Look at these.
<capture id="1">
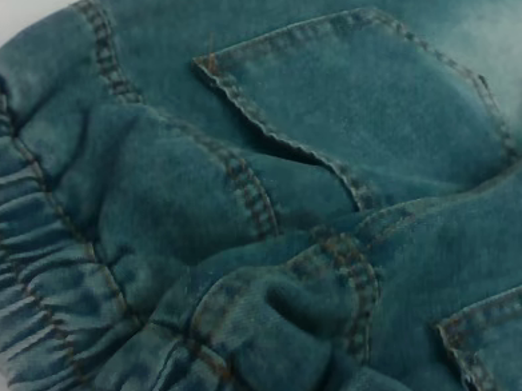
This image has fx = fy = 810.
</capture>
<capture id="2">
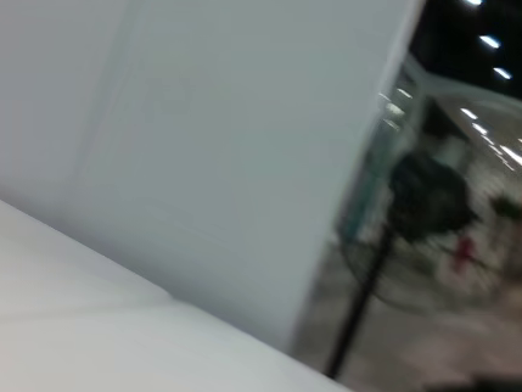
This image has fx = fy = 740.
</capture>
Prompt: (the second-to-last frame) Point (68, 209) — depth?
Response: Somewhere near 257 mm.

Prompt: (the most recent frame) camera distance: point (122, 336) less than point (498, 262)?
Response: Yes.

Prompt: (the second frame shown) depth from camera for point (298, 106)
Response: It's roughly 946 mm from the lens.

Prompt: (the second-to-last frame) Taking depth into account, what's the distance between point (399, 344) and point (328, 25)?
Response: Around 150 mm.

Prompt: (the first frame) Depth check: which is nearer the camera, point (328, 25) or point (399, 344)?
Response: Point (399, 344) is closer to the camera.

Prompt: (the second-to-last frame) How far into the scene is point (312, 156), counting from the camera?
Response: Close to 307 mm.

